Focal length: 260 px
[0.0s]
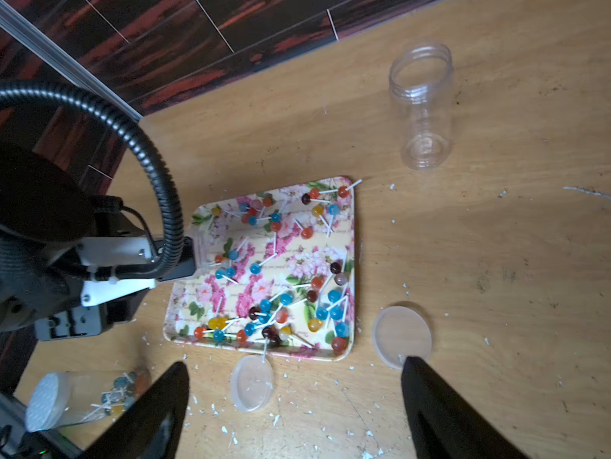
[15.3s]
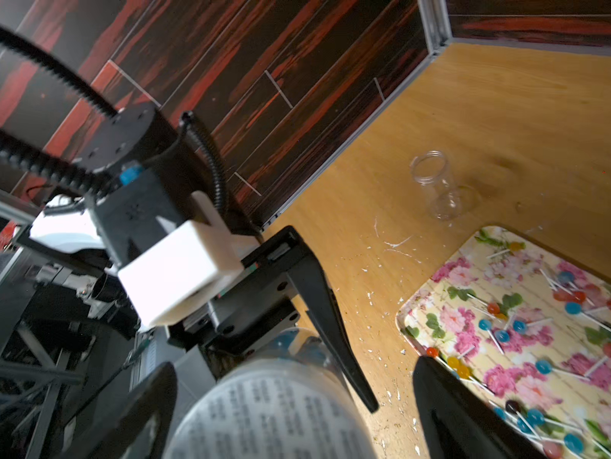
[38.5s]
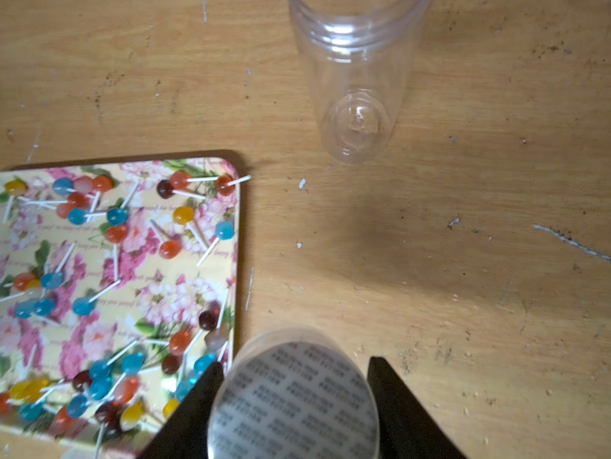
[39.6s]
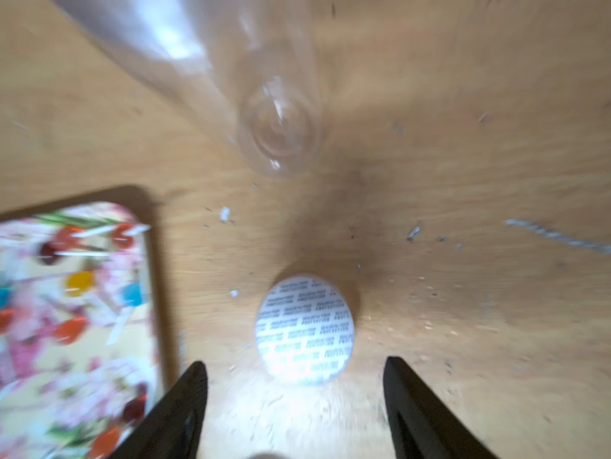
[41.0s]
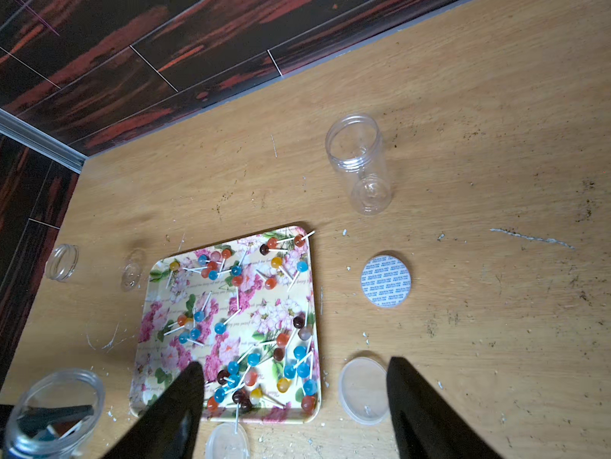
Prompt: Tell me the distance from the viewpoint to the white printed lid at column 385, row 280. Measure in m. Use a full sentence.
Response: From the viewpoint of this photo, the white printed lid at column 385, row 280 is 0.289 m away.

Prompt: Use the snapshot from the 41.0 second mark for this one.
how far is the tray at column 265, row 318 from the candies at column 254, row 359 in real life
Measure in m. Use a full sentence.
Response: Measured point to point, the candies at column 254, row 359 and the tray at column 265, row 318 are 0.047 m apart.

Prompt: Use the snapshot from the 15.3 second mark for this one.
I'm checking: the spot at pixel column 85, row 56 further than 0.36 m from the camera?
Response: Yep

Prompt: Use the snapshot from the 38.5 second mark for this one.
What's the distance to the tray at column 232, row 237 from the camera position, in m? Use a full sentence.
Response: Measured from the camera, the tray at column 232, row 237 is 0.196 m away.

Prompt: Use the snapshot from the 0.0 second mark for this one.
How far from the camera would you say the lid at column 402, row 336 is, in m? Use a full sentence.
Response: The camera sees the lid at column 402, row 336 at a depth of 0.260 m.

